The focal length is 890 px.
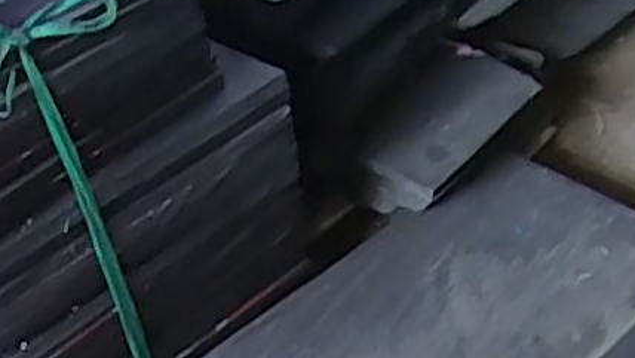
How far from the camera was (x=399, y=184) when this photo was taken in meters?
0.779

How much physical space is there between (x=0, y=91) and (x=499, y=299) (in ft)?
1.350

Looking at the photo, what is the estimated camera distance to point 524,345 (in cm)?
69.0

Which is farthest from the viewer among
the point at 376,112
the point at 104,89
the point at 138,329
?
the point at 376,112

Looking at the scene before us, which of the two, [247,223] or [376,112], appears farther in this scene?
[376,112]

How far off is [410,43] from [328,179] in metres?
0.144

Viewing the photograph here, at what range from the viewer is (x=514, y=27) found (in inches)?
39.77

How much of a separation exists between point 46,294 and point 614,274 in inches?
17.76

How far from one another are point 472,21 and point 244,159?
0.573m

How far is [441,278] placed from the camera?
0.729 meters

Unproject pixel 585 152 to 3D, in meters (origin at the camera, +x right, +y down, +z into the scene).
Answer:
(0.277, -0.028, 0.940)

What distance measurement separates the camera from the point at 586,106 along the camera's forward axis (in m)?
0.989

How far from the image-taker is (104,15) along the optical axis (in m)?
0.559

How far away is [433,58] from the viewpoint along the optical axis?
0.851 meters

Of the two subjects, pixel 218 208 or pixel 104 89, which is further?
pixel 218 208

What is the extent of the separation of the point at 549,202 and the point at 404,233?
139 millimetres

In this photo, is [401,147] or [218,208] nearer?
[218,208]

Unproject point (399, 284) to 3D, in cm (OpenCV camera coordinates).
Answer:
(6.6, 8.5, 72.4)

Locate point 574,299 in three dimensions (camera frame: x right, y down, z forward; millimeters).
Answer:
(205, 96, 726)

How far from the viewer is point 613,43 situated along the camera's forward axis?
3.480 feet

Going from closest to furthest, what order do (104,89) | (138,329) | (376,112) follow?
1. (104,89)
2. (138,329)
3. (376,112)

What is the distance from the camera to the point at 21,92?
54.7cm

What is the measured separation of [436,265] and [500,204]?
9.6cm
